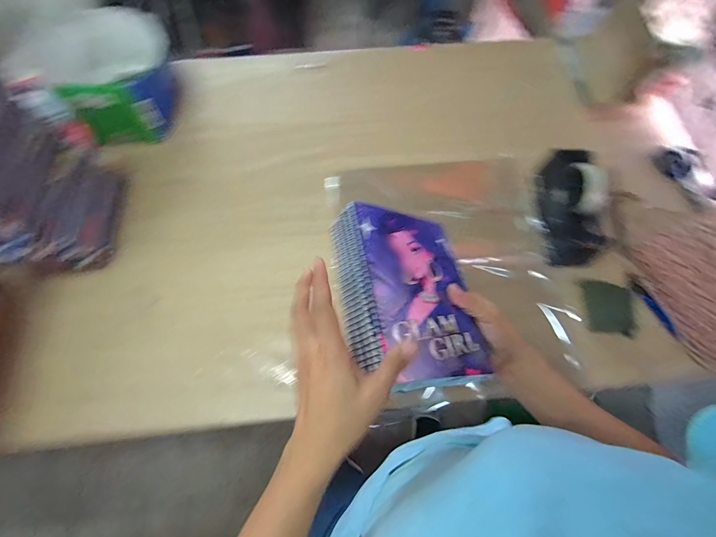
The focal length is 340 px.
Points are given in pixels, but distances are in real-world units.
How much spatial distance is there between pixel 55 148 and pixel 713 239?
1066mm

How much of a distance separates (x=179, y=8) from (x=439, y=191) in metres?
2.30

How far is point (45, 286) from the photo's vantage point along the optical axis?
2.329ft

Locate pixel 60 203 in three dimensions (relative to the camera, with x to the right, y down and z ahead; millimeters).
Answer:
(-498, -109, 571)

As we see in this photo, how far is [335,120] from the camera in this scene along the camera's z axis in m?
0.85

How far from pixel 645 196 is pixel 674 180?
5.8 cm

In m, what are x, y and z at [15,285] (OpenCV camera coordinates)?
(-0.668, 0.034, 0.667)

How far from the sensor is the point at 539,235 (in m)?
0.66

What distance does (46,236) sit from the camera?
0.54 m

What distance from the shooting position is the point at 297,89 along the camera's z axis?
0.80 m

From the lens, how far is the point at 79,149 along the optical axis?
624mm

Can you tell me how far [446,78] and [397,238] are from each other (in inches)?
27.18

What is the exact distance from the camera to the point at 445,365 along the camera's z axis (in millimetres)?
329

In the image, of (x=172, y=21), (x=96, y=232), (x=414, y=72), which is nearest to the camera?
(x=96, y=232)

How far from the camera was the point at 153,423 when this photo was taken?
1.803 ft

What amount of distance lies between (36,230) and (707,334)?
43.22 inches

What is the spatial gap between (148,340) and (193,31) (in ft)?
7.61

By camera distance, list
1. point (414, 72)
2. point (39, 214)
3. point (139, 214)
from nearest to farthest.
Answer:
point (39, 214)
point (139, 214)
point (414, 72)

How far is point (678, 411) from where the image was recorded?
1.868 ft

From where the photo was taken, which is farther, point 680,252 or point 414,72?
point 414,72

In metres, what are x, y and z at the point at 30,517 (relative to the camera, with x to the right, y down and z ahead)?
(-1.402, 1.065, 1.462)

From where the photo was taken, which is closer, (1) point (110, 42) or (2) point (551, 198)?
(2) point (551, 198)

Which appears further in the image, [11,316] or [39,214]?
[11,316]
